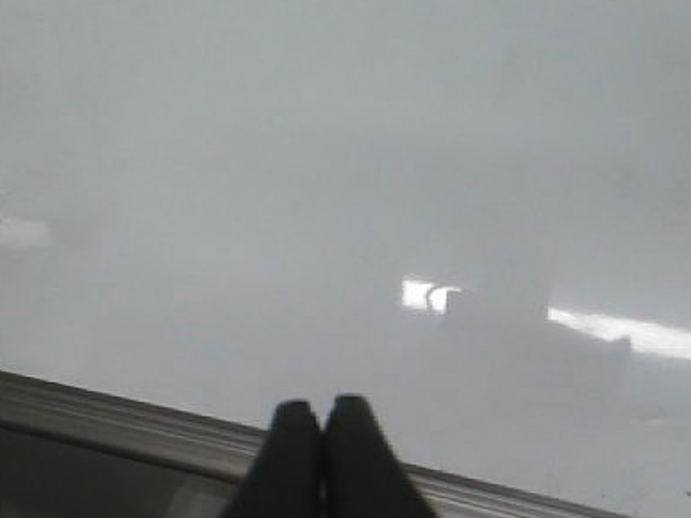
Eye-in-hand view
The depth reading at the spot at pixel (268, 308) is 30.7 centimeters.
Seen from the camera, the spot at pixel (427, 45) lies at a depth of 29.2 centimeters.
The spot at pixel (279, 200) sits 30.5 centimeters from the camera.
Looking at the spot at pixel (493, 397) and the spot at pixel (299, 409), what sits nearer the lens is the spot at pixel (299, 409).
